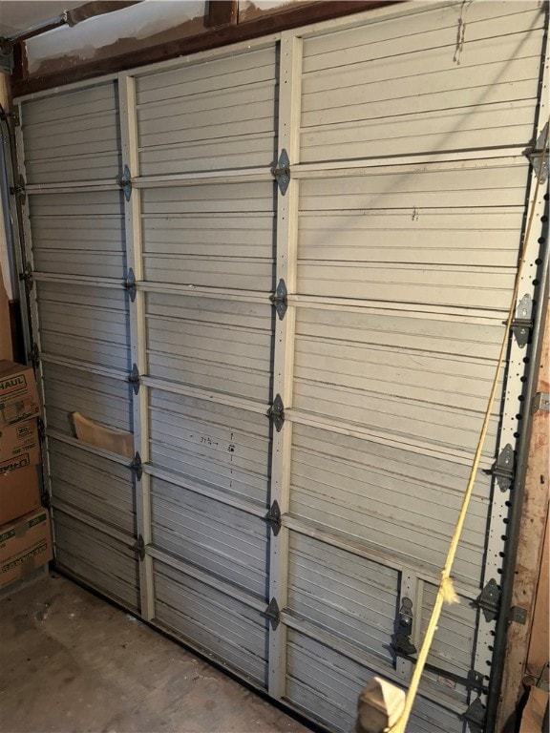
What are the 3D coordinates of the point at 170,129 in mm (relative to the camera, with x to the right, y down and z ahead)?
(-556, -1262, 2809)

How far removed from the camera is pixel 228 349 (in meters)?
2.84

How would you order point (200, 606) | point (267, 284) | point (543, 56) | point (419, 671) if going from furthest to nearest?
point (200, 606) > point (267, 284) > point (543, 56) > point (419, 671)

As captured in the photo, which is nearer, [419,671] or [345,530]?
[419,671]

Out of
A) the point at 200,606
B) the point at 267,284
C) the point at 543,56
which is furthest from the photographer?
the point at 200,606

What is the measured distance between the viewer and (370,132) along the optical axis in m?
2.22

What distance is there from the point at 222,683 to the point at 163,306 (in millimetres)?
2252

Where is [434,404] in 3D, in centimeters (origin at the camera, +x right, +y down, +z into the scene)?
(68, 16, 226)

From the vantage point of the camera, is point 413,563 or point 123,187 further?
point 123,187

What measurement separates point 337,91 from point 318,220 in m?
0.54

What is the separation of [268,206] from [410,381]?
1.07 meters

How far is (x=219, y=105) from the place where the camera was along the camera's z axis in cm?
261

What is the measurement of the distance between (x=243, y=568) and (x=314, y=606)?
0.47m

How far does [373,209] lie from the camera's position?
2.27 meters

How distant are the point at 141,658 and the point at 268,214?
2774mm

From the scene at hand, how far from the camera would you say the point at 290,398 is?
267 centimetres

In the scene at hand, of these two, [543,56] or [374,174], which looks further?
[374,174]

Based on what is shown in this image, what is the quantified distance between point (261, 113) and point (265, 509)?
6.55ft

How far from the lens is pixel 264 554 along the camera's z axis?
291cm

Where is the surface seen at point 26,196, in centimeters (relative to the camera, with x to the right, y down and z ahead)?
(-169, -116, 359)

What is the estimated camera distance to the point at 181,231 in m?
2.89

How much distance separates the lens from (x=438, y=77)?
6.66 ft

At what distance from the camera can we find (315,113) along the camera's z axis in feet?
7.68
